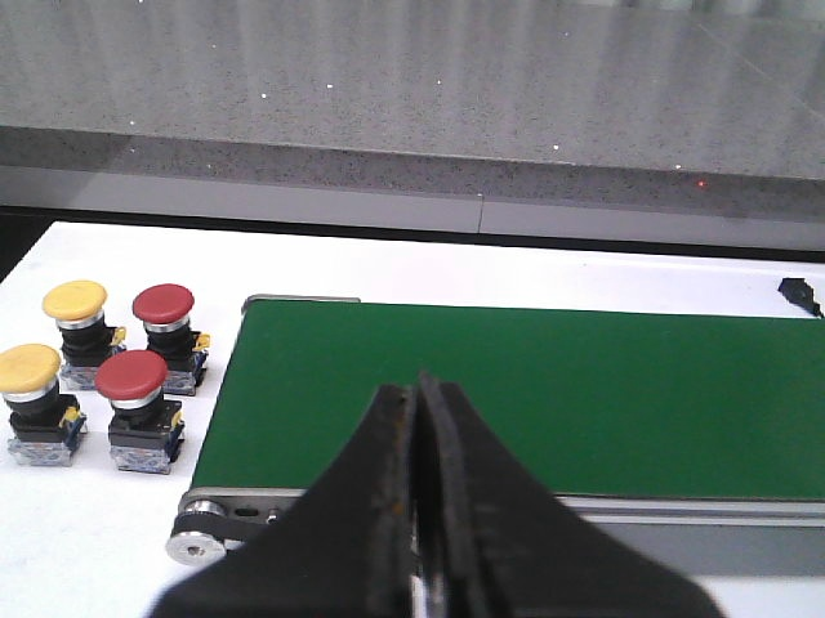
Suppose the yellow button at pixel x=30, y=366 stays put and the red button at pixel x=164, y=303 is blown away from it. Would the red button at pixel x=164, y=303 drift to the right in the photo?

yes

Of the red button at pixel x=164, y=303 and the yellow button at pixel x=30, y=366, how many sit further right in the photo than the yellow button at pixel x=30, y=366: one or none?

one

